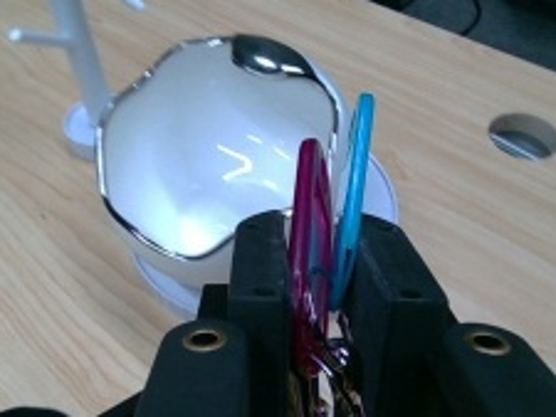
I'd like the distance from the camera to the glossy white bowl near (206, 154). Measure in cm. Answer 'none' if you can't see it.
33 centimeters
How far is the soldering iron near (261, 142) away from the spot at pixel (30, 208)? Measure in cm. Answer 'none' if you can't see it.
none
Find the depth of the spot at pixel (112, 317). Measure in cm.
30 centimeters
Along the viewing direction, how far away is the spot at pixel (374, 136)? Measure in cm.
40 centimeters
